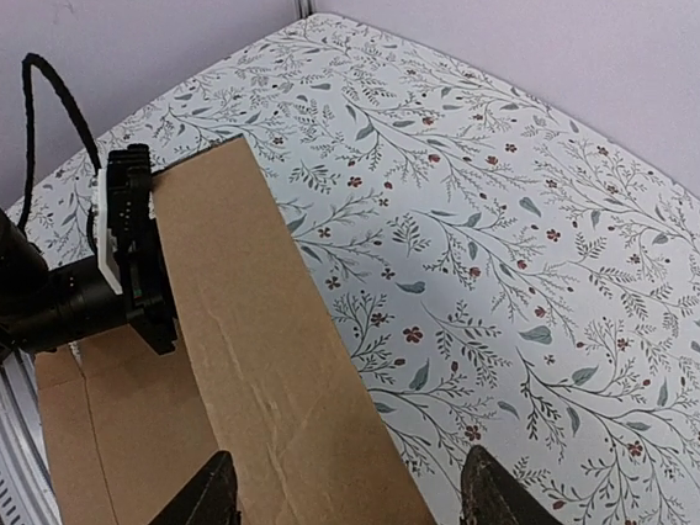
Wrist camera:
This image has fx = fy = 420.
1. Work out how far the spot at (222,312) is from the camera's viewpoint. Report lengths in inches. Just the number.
6.4
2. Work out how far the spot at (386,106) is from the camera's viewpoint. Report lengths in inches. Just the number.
22.1
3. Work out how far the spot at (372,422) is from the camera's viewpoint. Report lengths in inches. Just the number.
5.3
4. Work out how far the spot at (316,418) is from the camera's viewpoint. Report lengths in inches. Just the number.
5.4
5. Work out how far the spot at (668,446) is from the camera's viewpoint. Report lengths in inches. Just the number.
11.6
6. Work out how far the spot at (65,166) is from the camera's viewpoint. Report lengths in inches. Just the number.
21.3
